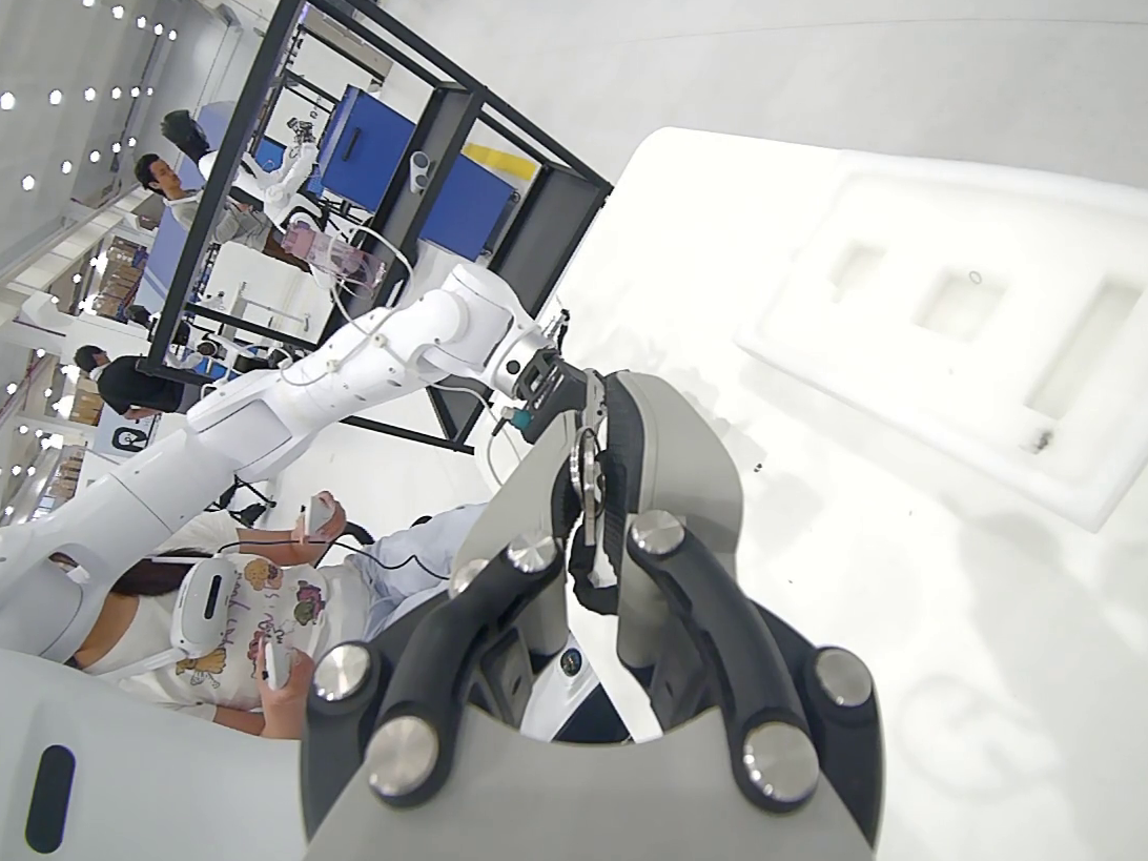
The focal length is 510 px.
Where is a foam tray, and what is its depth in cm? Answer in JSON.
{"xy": [1006, 328], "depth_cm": 33.4}
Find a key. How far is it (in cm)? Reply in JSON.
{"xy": [586, 465], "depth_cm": 11.0}
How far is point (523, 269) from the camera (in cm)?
134.4
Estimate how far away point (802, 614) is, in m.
0.411
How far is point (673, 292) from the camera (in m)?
0.618
